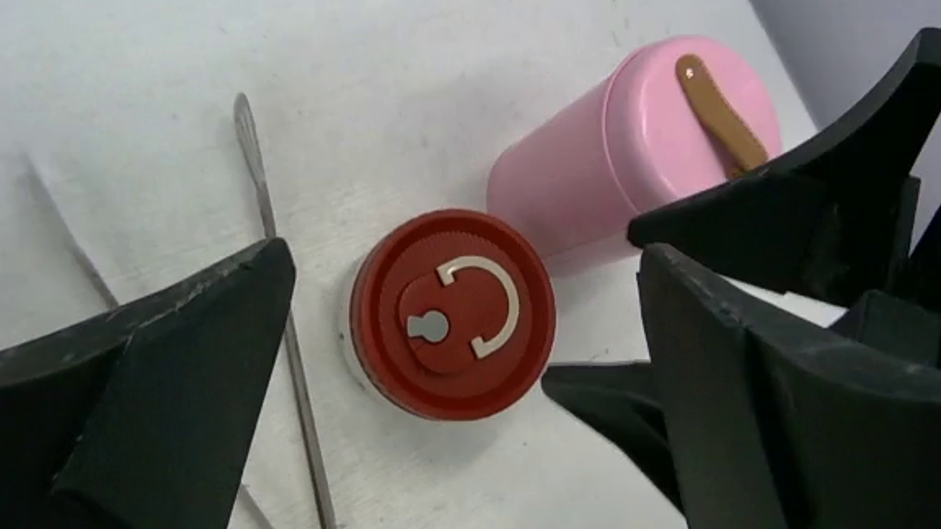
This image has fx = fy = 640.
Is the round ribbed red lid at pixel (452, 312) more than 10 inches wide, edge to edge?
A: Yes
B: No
B
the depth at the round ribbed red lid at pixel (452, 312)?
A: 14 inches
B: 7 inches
A
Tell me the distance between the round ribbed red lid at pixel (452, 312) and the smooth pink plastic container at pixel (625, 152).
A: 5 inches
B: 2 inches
A
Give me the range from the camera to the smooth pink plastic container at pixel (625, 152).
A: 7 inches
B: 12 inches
B
